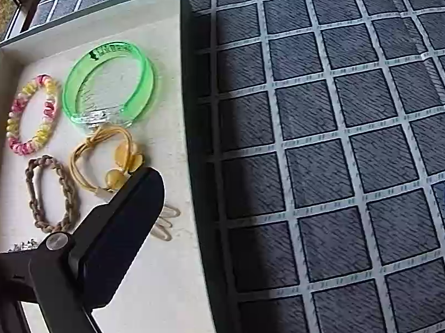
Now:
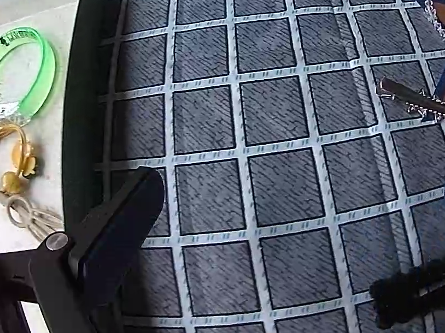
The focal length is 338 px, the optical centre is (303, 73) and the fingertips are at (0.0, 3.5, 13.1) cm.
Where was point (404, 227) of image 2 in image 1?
out of view
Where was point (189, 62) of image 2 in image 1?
[286, 64]
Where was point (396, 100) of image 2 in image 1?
out of view
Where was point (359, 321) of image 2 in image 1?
out of view
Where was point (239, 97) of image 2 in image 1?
[335, 89]
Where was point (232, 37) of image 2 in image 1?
[320, 41]
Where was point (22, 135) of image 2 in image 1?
[127, 135]
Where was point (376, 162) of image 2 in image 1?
out of view
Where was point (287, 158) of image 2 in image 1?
[382, 134]
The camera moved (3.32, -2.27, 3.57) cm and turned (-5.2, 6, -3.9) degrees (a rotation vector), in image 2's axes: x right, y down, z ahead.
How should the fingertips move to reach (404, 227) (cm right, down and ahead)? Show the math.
In image 1: out of view, so can't triangulate
Estimated depth ≈ 15.5 cm
Right of the camera ≈ 5.2 cm
Down from the camera ≈ 7.9 cm
Offset = (right, down, depth) − fingertips = (5.2, 7.9, 15.5) − (0.0, 3.5, 13.1) = (5.2, 4.4, 2.4) cm
Is that point where the fingertips would close? no
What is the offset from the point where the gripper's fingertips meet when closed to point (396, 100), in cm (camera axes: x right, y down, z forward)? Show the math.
In image 1: out of view, so can't triangulate
Estimated depth ≈ 19.1 cm
Right of the camera = (x − centre x) × depth / focal length = (396 − 303) × 19.1 / 338 = 5.3 cm
Down from the camera = (y − centre y) × depth / focal length = (100 − 73) × 19.1 / 338 = 1.5 cm
Offset = (right, down, depth) − fingertips = (5.3, 1.5, 19.1) − (0.0, 3.5, 13.1) = (5.3, -2.0, 6.0) cm
Is that point where the fingertips would close? no
